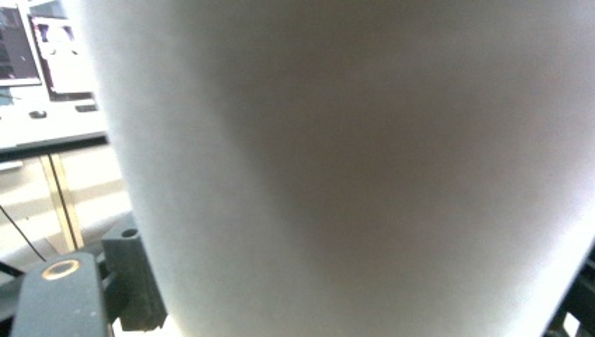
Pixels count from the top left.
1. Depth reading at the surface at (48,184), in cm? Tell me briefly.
Around 129 centimeters.
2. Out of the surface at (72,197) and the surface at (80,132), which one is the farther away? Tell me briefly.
the surface at (72,197)
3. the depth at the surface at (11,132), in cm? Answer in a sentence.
It's roughly 109 centimeters from the lens.
